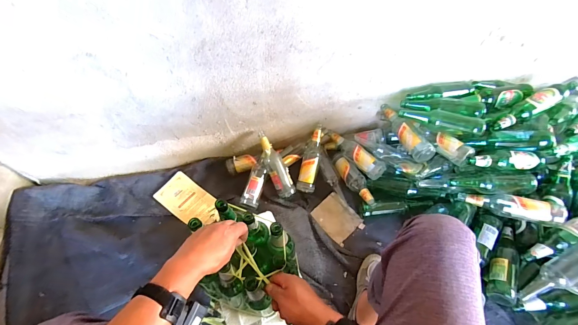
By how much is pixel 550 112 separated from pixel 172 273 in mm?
1202

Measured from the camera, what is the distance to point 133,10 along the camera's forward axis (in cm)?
65.3

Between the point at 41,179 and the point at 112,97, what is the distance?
534mm

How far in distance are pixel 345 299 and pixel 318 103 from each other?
655mm

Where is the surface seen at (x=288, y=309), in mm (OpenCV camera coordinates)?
(0, 245, 463)

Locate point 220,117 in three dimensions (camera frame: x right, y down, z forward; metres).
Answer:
(-0.238, -0.155, 0.970)

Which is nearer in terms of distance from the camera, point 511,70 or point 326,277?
point 326,277

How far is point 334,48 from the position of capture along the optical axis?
819 mm

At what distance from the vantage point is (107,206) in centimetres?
105.6

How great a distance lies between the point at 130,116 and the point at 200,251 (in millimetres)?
631

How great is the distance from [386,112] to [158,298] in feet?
3.009

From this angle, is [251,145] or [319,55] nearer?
[319,55]

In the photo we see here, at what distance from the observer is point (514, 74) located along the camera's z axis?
41.01 inches

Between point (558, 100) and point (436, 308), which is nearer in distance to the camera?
point (436, 308)

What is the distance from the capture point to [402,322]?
429 millimetres

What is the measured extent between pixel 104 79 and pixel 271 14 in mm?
495

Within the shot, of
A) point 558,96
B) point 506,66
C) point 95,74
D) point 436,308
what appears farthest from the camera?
point 506,66

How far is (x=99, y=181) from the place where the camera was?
108.9cm

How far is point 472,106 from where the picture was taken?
94.3cm

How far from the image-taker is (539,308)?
2.481 feet

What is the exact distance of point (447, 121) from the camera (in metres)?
0.878

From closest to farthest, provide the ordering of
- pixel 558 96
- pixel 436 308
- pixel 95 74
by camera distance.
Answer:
1. pixel 436 308
2. pixel 95 74
3. pixel 558 96

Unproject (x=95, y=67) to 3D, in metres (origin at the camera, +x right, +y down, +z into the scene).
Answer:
(-0.517, -0.254, 0.746)
